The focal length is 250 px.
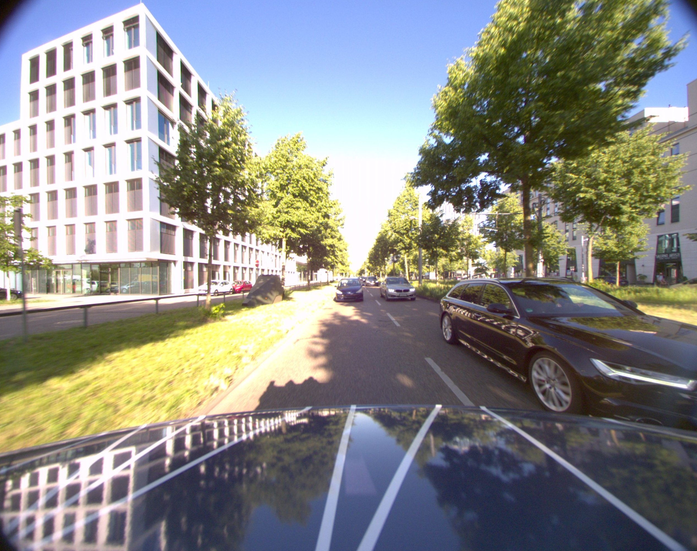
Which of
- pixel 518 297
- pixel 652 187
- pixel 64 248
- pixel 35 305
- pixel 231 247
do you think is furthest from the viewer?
pixel 231 247

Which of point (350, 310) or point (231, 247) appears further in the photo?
point (231, 247)

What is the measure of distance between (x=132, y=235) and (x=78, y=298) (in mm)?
7044

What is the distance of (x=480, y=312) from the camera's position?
4.70 metres

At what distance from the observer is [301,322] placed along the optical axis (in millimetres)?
8788

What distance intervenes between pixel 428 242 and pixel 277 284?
10648 mm

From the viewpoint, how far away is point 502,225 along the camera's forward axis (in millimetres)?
27847

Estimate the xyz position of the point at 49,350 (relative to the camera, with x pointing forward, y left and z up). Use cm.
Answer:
(564, 652, -164)

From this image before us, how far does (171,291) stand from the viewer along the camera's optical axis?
24714 mm

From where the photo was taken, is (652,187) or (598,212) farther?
(598,212)

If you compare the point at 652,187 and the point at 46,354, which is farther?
the point at 652,187

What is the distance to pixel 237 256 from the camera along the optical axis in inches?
1494

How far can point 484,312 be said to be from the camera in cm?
522

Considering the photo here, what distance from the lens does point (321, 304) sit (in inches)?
562

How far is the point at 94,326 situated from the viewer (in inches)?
348

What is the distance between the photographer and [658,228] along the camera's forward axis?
3394 centimetres

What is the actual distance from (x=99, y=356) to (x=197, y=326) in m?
2.95

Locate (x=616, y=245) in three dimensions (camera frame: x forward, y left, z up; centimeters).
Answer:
(2664, -2912, 321)

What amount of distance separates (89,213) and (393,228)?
29.5 meters

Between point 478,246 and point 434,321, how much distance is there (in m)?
34.8

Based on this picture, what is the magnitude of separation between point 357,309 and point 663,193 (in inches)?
789

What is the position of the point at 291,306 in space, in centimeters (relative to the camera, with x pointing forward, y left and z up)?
(1362, 305, -168)

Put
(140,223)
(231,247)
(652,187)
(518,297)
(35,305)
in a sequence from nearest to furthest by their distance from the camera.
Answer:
(518,297) < (652,187) < (35,305) < (140,223) < (231,247)
